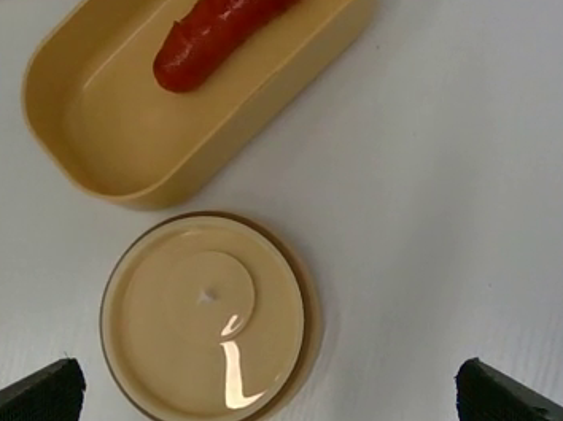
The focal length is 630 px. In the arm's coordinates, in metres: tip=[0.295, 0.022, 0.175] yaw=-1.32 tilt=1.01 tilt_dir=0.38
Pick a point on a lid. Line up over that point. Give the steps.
Lid: at (209, 308)
Spot straight below the gripper: (334, 369)
Gap right in the picture ≈ -0.061 m
Gap up in the picture ≈ 0.029 m
Picture right, in the arm's axes = (cos(yaw), sin(yaw)) = (cos(-1.32), sin(-1.32)) = (0.248, -0.969)
Picture up, in the arm's axes = (-sin(yaw), cos(yaw)) = (0.969, 0.248)
Move = gap right × picture right + gap up × picture up = -0.061 × (0.248, -0.969) + 0.029 × (0.969, 0.248) = (0.013, 0.066) m
Goal = tip + move = (0.295, 0.022) + (0.013, 0.066) = (0.308, 0.088) m
Length of the move = √(0.013² + 0.066²) = 0.067 m
Lined up to begin with (within 0.02 m)? 0.067 ≥ 0.02, so no
